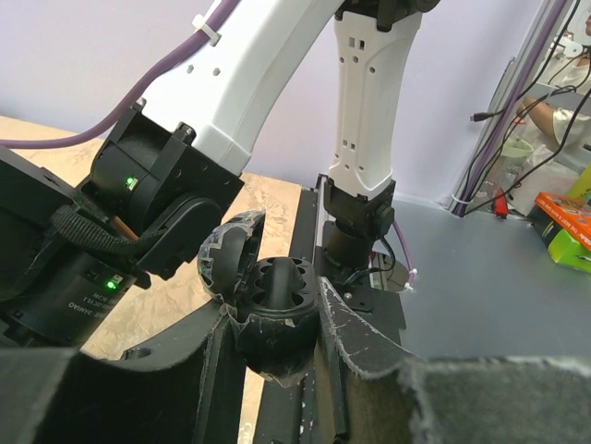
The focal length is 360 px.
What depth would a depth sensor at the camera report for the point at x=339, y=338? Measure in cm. Somewhere near 8.5 centimeters.
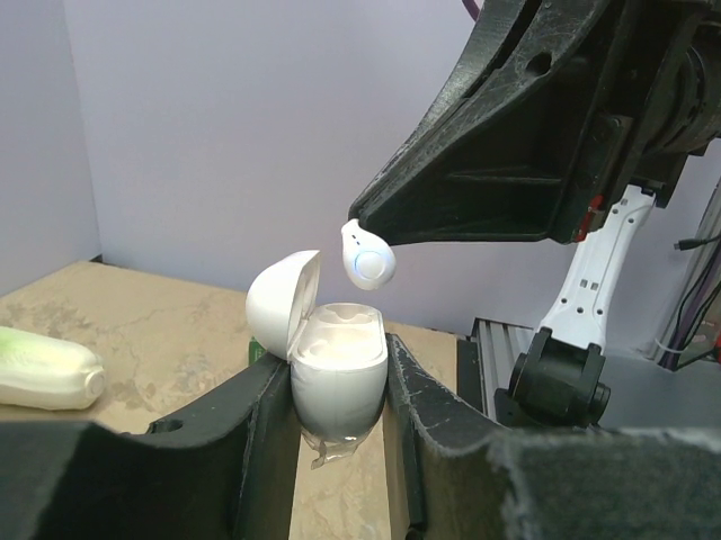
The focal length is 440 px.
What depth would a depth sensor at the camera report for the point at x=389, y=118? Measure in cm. Somewhere near 66.8 centimeters.
